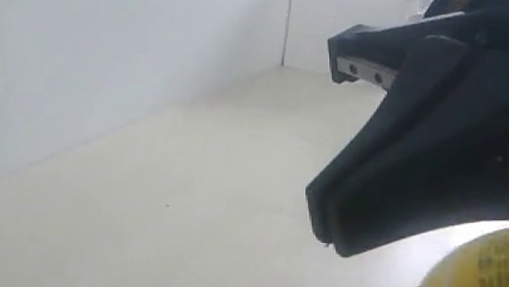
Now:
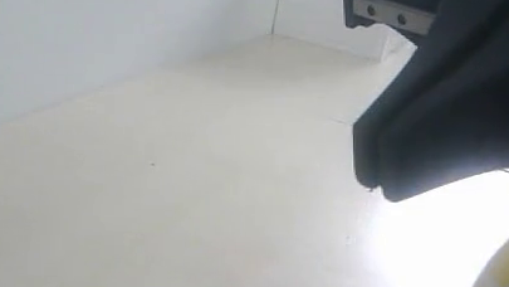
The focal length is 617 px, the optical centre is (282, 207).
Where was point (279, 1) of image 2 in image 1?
[288, 33]
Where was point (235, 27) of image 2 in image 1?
[245, 61]
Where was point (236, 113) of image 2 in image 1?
[248, 148]
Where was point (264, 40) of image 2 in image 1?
[275, 72]
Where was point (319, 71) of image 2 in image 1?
[330, 100]
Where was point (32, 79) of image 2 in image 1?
[47, 125]
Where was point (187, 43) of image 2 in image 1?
[199, 80]
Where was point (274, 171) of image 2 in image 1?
[287, 206]
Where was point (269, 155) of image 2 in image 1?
[281, 190]
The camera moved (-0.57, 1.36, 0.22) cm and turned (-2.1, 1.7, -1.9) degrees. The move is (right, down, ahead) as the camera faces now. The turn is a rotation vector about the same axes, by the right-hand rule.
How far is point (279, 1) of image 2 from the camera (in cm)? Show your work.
Match in image 1: (288, 33)
Lens distortion: small
With the camera's turn undone = (288, 33) rotated by (2.1, -1.7, 1.9) degrees = (276, 8)
Parallax in y = 8 - 1 = 7 px, too small to triangulate
Estimated depth ≈ 119.8 cm
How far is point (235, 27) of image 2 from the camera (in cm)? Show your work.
Match in image 1: (245, 61)
Lens distortion: small
With the camera's turn undone = (245, 61) rotated by (2.1, -1.7, 1.9) degrees = (231, 35)
Parallax in y = 35 - 27 = 8 px, too small to triangulate
Estimated depth ≈ 106.9 cm
